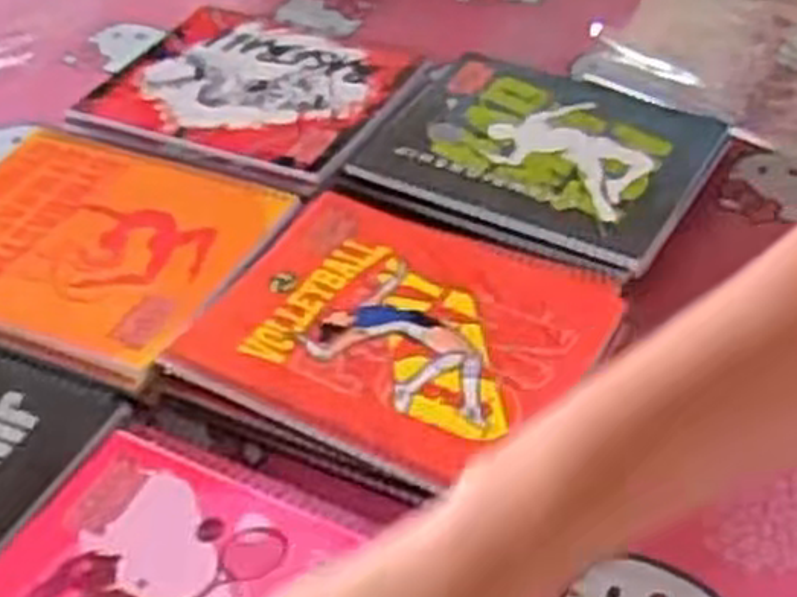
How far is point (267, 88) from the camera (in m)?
0.760
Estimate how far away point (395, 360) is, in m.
0.579
